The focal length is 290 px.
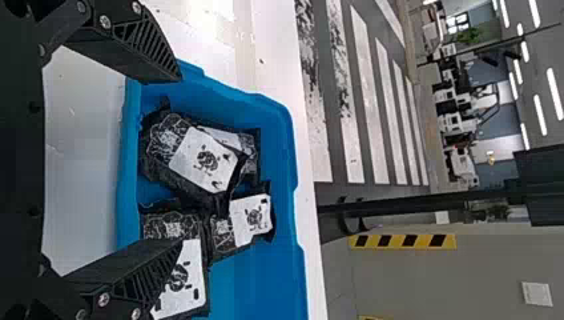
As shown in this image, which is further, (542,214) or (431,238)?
(431,238)

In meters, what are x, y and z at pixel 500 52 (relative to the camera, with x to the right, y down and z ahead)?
(4.245, -2.100, 5.670)

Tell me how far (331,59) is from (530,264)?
216.5cm

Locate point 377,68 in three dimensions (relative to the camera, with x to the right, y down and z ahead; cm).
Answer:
(127.2, -126.5, 404.8)

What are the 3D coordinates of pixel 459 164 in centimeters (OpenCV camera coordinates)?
(489.2, 16.8, 811.6)

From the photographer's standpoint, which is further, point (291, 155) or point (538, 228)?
point (538, 228)

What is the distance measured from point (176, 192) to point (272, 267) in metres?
0.173

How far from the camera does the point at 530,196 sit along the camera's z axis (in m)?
1.198

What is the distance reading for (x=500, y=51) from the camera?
18.578 feet

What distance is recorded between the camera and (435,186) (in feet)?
20.369

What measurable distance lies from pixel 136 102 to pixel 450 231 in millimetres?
2366

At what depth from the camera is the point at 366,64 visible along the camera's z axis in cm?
367.9

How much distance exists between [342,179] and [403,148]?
2461mm

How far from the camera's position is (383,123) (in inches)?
151.41

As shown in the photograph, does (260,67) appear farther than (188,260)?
Yes

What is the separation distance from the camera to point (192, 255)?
0.291 meters

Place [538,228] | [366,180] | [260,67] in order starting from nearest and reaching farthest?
1. [260,67]
2. [538,228]
3. [366,180]

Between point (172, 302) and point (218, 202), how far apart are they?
106 millimetres

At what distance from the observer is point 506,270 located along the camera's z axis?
1781 mm

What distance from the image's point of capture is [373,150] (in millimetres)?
3322

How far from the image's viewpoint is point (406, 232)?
2.228 metres

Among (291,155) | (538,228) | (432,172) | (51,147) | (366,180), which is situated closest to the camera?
(51,147)

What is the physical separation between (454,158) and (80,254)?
30.707ft
